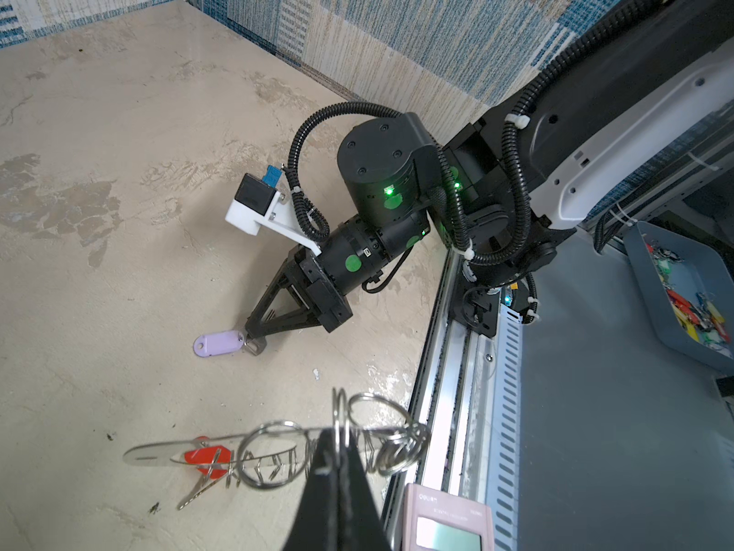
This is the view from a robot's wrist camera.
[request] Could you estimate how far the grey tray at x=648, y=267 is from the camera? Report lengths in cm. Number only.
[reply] 63.6
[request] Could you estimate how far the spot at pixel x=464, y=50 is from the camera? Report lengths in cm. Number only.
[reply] 56.1
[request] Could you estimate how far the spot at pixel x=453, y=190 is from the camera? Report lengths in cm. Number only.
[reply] 23.7
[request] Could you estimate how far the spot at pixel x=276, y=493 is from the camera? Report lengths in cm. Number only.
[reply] 26.8
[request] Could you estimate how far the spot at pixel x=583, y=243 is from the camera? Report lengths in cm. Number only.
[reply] 67.1
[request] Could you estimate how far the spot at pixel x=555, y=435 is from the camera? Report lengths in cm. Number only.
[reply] 41.2
